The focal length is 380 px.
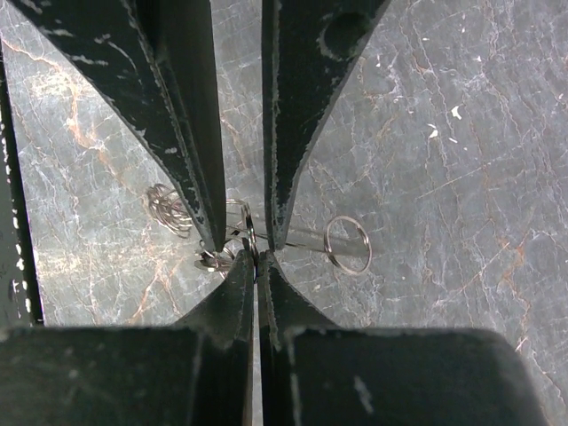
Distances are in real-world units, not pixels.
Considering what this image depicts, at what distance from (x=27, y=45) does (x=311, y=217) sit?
25.2cm

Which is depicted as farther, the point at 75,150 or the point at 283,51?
the point at 75,150

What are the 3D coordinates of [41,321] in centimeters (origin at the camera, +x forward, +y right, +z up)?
(29.5, -19.6, -8.7)

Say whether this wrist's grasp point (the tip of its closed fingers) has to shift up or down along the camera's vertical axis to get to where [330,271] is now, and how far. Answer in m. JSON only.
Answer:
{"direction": "down", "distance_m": 0.031}

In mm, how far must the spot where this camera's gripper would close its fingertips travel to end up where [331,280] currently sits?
185

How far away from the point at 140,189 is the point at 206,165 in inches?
8.48

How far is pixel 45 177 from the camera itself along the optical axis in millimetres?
284

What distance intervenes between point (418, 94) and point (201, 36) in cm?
26.0

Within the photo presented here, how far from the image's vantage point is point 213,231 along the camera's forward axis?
11.7 cm

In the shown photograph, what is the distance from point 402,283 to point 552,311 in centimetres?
14.2

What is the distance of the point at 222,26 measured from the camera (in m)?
0.290

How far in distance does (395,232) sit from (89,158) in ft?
0.829

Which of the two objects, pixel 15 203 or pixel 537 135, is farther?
pixel 537 135

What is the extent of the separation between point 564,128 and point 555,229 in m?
0.086

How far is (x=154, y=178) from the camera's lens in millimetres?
295

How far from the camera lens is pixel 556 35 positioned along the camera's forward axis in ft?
1.069

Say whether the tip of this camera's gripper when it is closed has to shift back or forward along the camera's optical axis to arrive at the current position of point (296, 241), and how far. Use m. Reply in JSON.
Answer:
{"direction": "forward", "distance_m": 0.166}

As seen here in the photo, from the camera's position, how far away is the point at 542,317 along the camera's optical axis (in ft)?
1.156

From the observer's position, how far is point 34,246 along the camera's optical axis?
28.8 cm

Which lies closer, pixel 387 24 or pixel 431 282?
pixel 387 24

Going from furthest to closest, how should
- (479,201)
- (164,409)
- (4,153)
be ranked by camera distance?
(479,201)
(4,153)
(164,409)

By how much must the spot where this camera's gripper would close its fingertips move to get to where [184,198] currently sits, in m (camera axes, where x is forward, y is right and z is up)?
(-0.045, -0.017, 0.021)

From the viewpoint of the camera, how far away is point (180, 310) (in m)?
0.309

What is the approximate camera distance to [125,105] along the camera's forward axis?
7.4 centimetres

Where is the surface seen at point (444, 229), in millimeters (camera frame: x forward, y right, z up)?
(331, 134, -14)

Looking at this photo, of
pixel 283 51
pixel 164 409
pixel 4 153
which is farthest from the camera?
pixel 4 153

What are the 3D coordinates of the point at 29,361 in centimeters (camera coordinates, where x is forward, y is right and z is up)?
(3.1, -2.1, -1.2)
